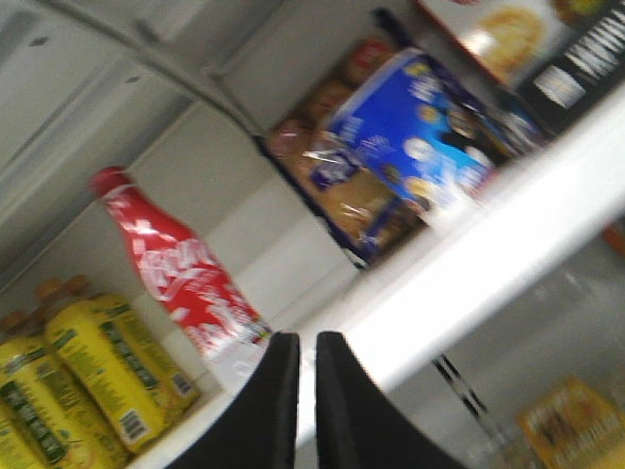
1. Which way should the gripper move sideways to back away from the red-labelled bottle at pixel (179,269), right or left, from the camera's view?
right
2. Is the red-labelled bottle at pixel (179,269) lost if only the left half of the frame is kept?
no
